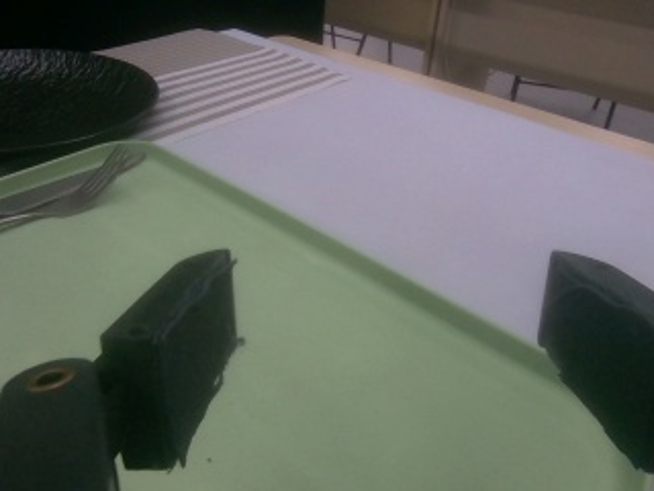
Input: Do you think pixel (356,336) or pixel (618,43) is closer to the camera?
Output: The closer one is pixel (356,336).
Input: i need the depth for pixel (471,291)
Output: It's roughly 25.0 centimeters from the lens.
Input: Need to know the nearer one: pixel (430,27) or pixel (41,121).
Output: Closer: pixel (41,121)
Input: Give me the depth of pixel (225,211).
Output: Somewhere near 29.6 centimeters.
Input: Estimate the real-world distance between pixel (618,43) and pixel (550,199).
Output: They're about 132.6 centimeters apart.
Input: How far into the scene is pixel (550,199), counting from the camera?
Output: It's roughly 32.9 centimeters from the lens.
